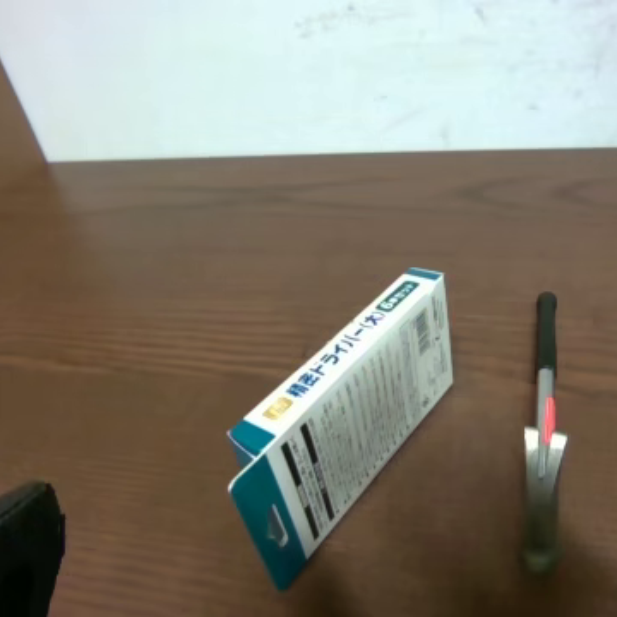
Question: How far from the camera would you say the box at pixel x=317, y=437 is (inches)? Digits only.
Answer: 9.1

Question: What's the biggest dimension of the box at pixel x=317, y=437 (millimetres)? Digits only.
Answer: 145

